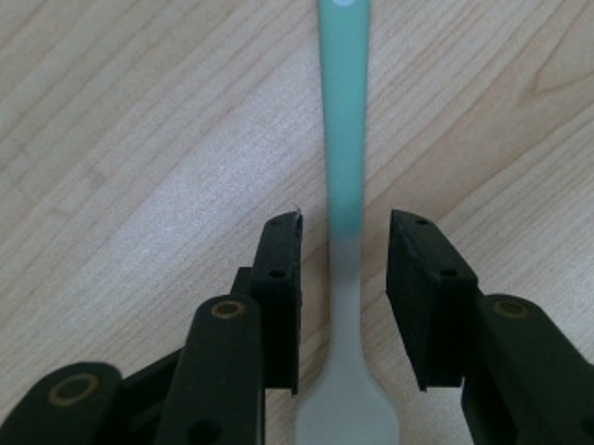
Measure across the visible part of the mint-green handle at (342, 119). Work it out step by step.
True span ~ 1.2 cm
Endpoints: (323, 119), (364, 119)
Span in pixels = 364 - 323 = 41 px
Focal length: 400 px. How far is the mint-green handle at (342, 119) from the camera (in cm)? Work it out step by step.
Distance = focal length * true span / span in pixels = 400 * 1.2 / 41 = 11.7 cm
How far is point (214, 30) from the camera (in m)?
0.12
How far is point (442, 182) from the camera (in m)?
0.12
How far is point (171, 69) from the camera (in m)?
0.12
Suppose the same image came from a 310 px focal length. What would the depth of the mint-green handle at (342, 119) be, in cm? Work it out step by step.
Distance = focal length * true span / span in pixels = 310 * 1.2 / 41 = 9.1 cm
